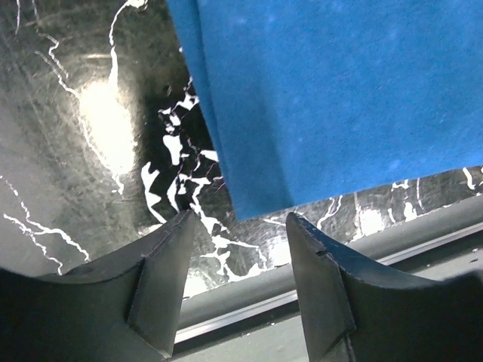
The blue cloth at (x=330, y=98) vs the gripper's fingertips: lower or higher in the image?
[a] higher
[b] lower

[a] higher

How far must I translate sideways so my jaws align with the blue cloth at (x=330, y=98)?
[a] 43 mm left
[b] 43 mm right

[b] 43 mm right

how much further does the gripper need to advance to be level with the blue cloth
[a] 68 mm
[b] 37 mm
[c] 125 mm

[b] 37 mm

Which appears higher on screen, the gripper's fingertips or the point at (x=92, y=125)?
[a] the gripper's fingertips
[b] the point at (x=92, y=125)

[b] the point at (x=92, y=125)

